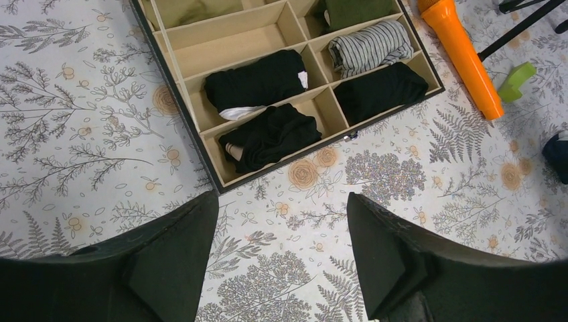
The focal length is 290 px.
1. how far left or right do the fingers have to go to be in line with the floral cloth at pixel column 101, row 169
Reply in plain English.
The horizontal offset in the image from the tool tip to the floral cloth is 193 mm left.
